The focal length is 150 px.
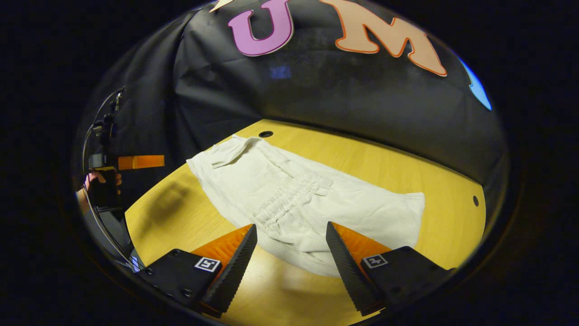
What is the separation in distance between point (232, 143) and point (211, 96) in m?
0.428

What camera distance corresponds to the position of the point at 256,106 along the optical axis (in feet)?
1.903

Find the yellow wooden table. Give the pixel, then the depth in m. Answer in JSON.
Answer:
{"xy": [385, 163], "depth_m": 0.371}

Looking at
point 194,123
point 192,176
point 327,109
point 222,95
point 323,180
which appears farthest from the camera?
point 194,123

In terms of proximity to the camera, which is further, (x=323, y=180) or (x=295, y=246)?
(x=323, y=180)

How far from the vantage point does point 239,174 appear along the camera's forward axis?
1.075ft

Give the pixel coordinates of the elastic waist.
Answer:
(289, 199)

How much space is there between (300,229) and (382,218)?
13.7 centimetres

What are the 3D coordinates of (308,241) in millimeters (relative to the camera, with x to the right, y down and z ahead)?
(27, 123, 184)

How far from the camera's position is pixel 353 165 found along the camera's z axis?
1.232ft

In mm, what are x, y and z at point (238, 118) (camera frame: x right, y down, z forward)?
(-262, -280, 668)

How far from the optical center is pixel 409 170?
0.336 meters

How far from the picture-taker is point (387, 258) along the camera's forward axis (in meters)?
0.061

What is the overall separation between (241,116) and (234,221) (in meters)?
0.597

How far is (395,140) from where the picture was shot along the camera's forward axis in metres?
0.401

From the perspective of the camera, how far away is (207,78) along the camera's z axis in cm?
52.2

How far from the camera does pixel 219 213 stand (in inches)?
10.30

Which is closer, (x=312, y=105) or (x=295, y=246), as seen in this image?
(x=295, y=246)

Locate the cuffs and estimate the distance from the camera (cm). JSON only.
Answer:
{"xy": [230, 151], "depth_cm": 41.6}

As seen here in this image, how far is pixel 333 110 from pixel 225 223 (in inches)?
19.20
